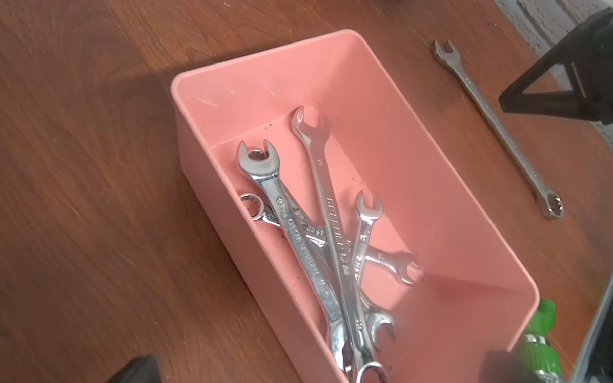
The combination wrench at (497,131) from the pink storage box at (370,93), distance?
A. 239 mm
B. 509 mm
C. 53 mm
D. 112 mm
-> A
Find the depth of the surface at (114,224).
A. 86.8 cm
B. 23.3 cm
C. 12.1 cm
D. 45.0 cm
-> B
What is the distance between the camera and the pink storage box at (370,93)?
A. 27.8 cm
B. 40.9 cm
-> A
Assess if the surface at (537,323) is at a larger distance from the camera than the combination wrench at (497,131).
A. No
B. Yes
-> A
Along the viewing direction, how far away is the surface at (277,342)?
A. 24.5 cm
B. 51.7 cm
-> A
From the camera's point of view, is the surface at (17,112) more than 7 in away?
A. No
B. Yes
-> B
